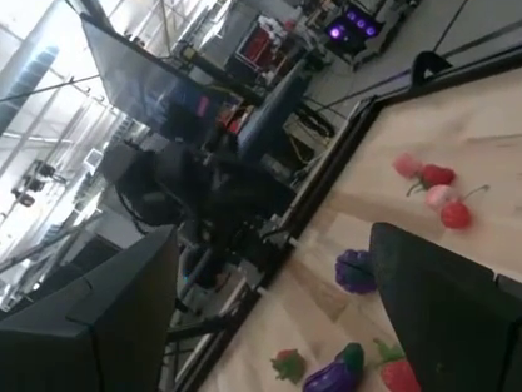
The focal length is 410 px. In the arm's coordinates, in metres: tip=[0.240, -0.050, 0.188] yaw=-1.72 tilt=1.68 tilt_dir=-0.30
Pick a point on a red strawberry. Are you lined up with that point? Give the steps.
Red strawberry: pixel (456, 216)
Going straight down, the gripper lands: below the picture
Gap right in the picture ≈ 0.061 m
Gap up in the picture ≈ 0.254 m
Picture right, in the arm's axes = (cos(yaw), sin(yaw)) = (cos(-1.72), sin(-1.72)) = (-0.149, -0.989)
Picture up, in the arm's axes = (-sin(yaw), cos(yaw)) = (0.989, -0.149)
Move = gap right · picture right + gap up · picture up = 0.061 · (-0.149, -0.989) + 0.254 · (0.989, -0.149) = (0.242, -0.098) m
Goal = tip + move = (0.240, -0.050) + (0.242, -0.098) = (0.482, -0.148) m
Distance to move = √(0.242² + (-0.098)²) = 0.261 m
Lined up (within 0.02 m)? 0.261 ≥ 0.02, so no
